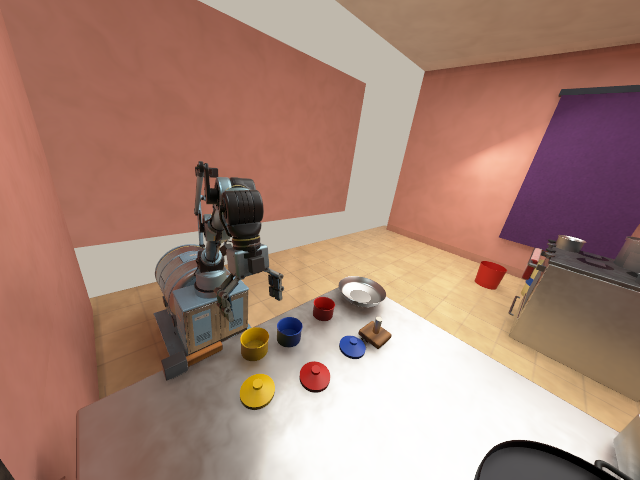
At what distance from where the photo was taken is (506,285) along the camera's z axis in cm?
335.4

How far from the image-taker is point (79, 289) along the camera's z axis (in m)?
1.567

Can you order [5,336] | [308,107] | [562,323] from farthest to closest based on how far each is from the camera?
1. [308,107]
2. [562,323]
3. [5,336]

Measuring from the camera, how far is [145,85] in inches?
109.45

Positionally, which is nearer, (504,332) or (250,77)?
(504,332)

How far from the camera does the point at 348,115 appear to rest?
5225 millimetres

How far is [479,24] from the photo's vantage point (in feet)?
8.476

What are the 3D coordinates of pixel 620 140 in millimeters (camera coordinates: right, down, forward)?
(3570, -1182, 2696)

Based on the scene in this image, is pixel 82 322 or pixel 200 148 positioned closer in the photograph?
pixel 82 322

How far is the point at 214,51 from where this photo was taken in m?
3.127

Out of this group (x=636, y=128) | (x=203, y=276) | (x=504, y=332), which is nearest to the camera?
(x=203, y=276)

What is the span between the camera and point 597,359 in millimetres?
1881

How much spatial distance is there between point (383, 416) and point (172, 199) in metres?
3.813

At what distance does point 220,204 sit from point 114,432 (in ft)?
1.939

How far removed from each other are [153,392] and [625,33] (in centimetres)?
487.7

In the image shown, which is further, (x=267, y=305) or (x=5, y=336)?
(x=267, y=305)

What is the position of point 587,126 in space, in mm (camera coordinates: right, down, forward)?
(3364, -1427, 2854)

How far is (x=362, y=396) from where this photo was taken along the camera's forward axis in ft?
2.248

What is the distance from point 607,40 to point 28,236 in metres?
5.154

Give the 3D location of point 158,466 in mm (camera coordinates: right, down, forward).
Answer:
(-348, 488, 489)

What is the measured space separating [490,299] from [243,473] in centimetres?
340.8

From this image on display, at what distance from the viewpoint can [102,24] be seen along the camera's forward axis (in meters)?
2.399

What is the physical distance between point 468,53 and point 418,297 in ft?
11.642
